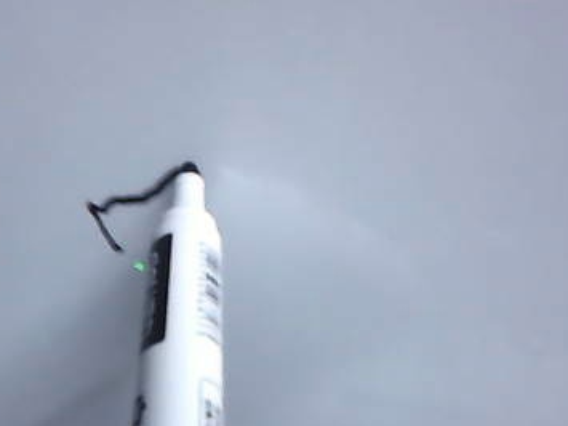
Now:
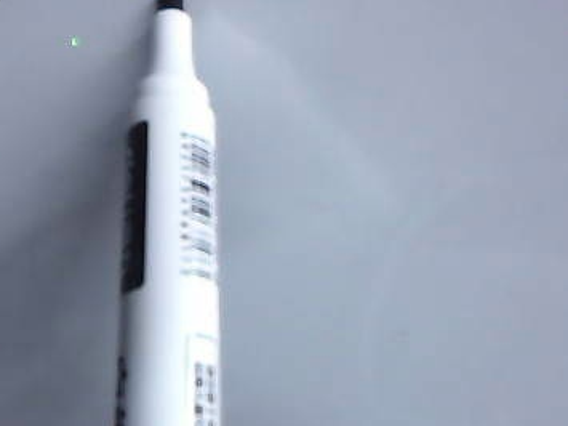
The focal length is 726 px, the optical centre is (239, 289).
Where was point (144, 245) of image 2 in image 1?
moved
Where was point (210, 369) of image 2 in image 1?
moved
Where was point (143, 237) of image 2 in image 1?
moved
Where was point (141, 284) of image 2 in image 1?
moved
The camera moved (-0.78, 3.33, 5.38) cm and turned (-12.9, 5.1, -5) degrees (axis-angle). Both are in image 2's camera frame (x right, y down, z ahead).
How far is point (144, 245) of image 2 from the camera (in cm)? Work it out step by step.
In image 1: it moved, so can't triangulate
Depth by eye: about 10.4 cm
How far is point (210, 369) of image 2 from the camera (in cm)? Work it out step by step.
In image 1: it moved, so can't triangulate
Depth by eye: about 10.3 cm
